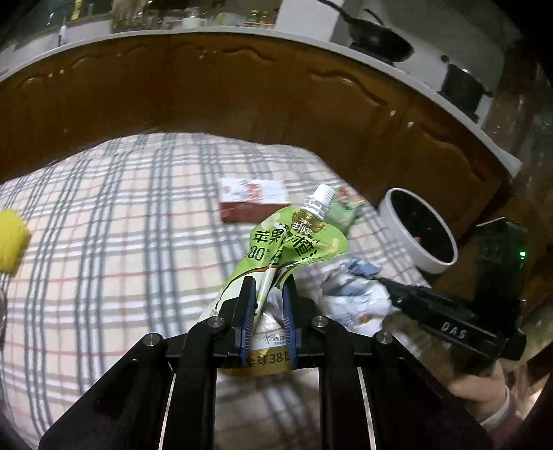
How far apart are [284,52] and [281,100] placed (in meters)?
0.213

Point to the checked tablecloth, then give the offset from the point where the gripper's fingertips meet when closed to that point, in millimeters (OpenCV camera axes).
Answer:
(121,249), offset (-154, -11, 57)

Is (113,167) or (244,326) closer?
(244,326)

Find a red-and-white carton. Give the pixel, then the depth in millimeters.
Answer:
(252, 200), 246 millimeters

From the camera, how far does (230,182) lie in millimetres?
258

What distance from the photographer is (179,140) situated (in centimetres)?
46.4

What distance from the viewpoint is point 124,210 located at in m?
0.222

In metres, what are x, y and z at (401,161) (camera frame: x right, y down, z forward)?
(0.473, -0.231, 0.614)

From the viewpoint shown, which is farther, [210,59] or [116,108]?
[116,108]

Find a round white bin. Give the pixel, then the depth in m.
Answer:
[418,228], 0.415 m

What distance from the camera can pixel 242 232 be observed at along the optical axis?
24.9cm

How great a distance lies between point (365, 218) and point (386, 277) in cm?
10.4

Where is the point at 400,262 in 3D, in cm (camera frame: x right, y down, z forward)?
(20.0, 5.2, 27.2)

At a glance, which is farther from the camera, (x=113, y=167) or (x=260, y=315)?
(x=113, y=167)

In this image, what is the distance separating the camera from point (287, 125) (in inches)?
31.52

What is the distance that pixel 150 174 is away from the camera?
275mm

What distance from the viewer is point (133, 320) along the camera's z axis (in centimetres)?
14.7

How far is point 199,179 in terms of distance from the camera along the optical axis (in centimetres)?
29.2

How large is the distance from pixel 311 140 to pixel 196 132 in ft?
2.324

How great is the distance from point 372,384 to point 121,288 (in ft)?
0.674

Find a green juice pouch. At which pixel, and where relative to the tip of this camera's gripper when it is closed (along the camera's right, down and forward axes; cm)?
(294, 242), offset (1.9, -2.5, 1.0)
